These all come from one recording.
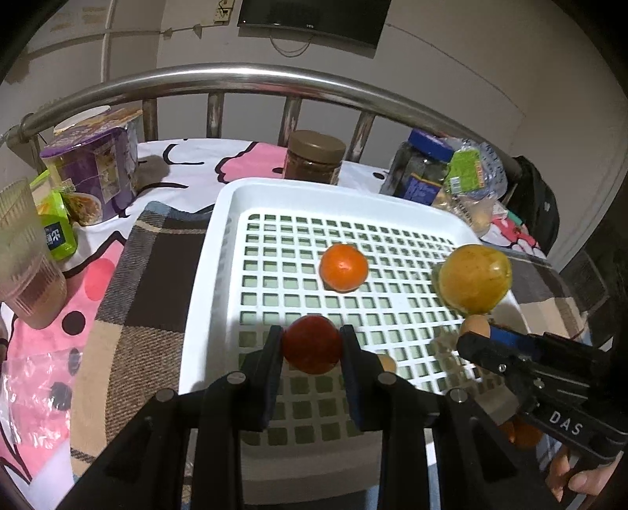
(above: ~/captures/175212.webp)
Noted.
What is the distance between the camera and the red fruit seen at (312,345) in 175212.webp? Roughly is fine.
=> ~10 centimeters
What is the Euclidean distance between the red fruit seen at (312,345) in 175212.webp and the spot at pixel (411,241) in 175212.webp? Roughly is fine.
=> ~21 centimeters
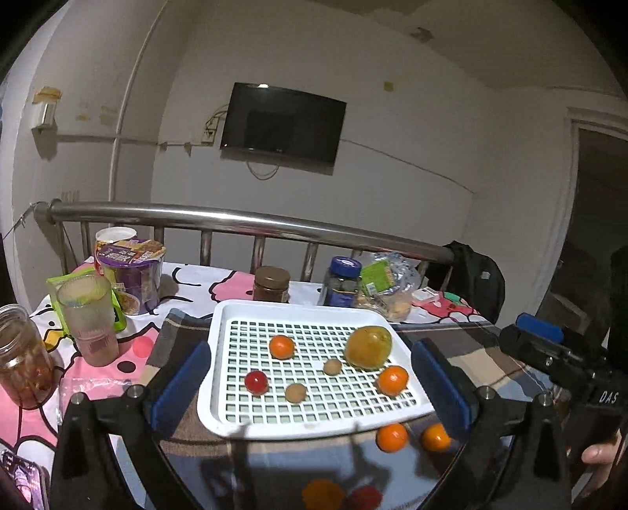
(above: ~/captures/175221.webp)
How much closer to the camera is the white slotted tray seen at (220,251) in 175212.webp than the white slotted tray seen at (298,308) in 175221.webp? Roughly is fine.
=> 27 centimeters
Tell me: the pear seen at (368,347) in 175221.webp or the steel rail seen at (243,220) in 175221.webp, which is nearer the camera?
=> The pear
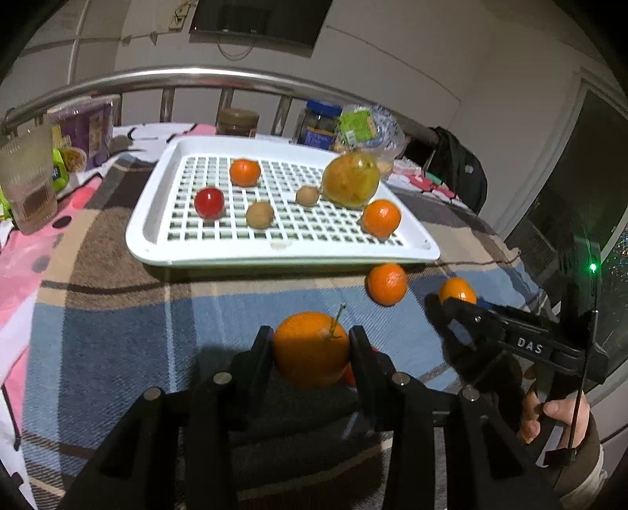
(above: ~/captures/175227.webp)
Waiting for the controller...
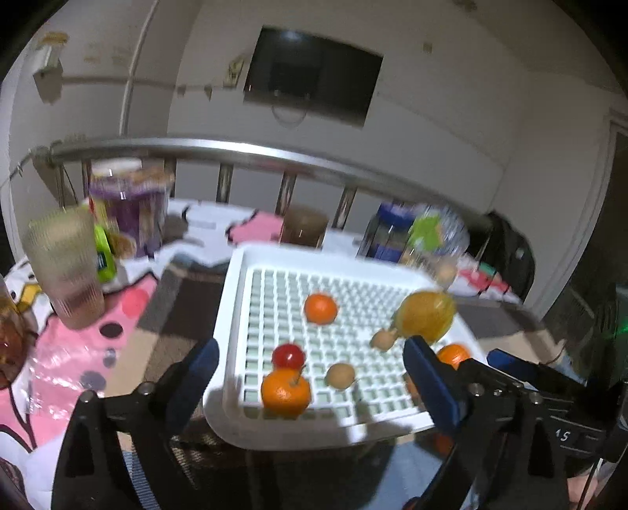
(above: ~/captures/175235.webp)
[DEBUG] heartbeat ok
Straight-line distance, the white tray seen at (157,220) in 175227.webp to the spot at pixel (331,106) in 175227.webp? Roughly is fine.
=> ~32 centimeters
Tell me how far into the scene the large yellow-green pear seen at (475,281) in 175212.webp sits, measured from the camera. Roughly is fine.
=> ~17 centimeters
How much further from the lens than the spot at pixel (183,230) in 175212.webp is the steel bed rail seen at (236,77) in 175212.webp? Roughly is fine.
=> ~9 centimeters
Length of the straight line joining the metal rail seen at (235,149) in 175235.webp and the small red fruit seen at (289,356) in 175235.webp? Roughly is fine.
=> ~44 centimeters
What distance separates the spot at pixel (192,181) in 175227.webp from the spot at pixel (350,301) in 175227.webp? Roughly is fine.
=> ~22 centimeters
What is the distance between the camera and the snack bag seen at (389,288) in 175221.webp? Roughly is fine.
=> ~51 centimeters
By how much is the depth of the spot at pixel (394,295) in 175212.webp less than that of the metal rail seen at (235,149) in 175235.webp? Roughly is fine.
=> 24 centimeters
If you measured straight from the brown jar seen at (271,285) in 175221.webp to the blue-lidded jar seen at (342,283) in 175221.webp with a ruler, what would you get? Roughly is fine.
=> ~14 centimeters
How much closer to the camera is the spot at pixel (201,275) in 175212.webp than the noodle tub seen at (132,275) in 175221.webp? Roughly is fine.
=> 17 centimeters
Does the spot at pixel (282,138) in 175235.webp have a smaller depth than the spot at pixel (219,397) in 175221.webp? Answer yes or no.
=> No
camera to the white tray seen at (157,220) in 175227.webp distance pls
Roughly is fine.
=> ~18 centimeters
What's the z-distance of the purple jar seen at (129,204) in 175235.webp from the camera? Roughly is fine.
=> ~23 centimeters
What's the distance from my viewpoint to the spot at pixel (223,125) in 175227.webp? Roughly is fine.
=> ~33 centimeters
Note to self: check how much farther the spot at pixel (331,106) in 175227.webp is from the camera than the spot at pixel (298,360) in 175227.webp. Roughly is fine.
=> ~24 centimeters
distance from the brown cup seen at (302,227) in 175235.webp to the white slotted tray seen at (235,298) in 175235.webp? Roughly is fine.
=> ~17 centimeters
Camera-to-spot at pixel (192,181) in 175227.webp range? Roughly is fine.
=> ~24 centimeters
